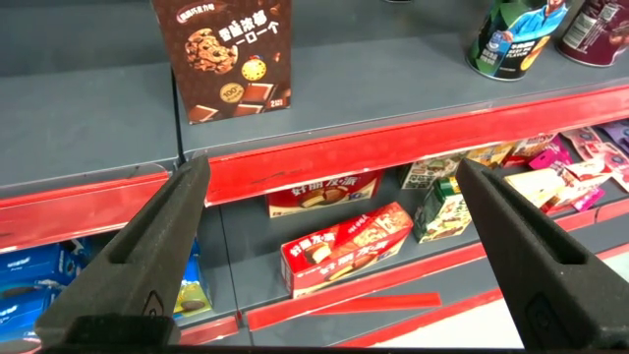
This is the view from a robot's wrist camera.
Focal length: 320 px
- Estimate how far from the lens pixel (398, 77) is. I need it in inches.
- About 14.0 inches.
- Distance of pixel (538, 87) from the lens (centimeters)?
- About 35.5 centimeters.
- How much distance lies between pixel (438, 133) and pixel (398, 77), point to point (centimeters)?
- About 7.8 centimeters.
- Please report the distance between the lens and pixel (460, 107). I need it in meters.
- About 0.329 meters.
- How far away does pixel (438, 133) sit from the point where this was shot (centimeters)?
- About 33.0 centimeters.
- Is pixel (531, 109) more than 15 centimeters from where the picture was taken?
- Yes.
